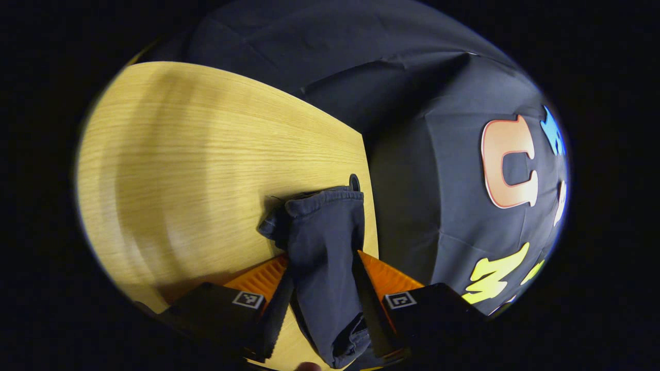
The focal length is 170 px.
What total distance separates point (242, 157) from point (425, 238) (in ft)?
1.414

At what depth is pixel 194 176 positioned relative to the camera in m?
0.073

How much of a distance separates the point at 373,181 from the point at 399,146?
0.123 m

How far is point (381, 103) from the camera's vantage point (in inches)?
15.02

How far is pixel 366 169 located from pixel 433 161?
0.169 m

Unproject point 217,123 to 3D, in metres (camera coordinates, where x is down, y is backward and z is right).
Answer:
(-0.051, -0.086, -0.077)

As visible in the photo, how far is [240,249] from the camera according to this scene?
0.095 metres

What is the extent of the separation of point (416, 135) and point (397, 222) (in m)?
0.254

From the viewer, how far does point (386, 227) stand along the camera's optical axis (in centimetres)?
41.0

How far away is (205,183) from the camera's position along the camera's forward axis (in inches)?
3.15

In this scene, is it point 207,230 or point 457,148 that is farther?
point 457,148

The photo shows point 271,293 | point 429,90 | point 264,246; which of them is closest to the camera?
point 271,293

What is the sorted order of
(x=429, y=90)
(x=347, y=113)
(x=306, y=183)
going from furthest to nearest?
(x=347, y=113), (x=429, y=90), (x=306, y=183)

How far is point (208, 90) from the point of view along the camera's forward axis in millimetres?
73

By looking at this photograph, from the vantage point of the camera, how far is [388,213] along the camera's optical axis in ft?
1.324

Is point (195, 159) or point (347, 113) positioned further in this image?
point (347, 113)

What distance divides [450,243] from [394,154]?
1.014 ft

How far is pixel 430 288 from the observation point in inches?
2.41

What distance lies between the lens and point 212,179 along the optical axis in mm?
85

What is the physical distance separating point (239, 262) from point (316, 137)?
7.06 inches

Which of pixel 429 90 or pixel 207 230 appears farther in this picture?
pixel 429 90

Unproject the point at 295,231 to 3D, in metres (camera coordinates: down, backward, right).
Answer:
(0.039, -0.126, -0.027)

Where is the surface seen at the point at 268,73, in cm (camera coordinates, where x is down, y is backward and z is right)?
(-37.4, -34.1, -17.4)
